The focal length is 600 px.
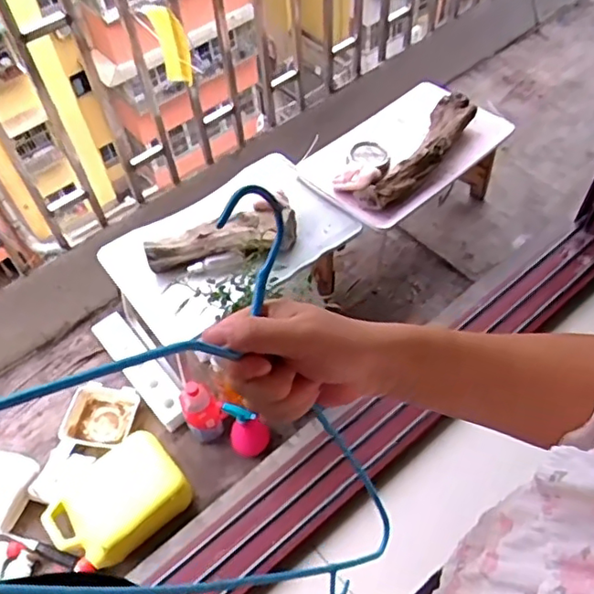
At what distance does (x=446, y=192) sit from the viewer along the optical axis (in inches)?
64.94

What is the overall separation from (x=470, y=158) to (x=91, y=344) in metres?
1.184

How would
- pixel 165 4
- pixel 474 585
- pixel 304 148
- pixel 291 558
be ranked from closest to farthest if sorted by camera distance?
pixel 474 585
pixel 291 558
pixel 165 4
pixel 304 148

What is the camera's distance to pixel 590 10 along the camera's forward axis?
2.335m

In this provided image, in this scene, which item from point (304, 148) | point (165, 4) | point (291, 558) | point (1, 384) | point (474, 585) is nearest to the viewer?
point (474, 585)

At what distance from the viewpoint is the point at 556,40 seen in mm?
2343

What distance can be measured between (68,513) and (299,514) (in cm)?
52.6

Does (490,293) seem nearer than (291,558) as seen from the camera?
No

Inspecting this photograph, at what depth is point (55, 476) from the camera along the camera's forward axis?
1453mm

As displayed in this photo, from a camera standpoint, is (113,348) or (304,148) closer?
(113,348)

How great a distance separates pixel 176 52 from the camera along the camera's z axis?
158.4cm

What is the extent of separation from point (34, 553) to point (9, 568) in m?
0.064

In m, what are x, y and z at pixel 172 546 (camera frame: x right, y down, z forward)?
(-0.260, 0.520, 1.256)

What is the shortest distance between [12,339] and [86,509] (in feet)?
1.830

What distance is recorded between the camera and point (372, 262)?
1759 mm

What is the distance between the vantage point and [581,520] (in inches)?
10.15

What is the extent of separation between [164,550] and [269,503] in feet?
0.776

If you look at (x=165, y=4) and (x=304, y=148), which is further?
(x=304, y=148)

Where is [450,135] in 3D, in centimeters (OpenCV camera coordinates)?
(41.8, -43.8, 163.2)

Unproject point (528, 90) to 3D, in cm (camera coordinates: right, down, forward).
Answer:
(81.2, -72.5, 210.9)

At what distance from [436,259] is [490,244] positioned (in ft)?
0.532

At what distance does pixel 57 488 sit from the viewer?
143.2 centimetres

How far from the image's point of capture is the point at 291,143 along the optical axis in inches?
73.72
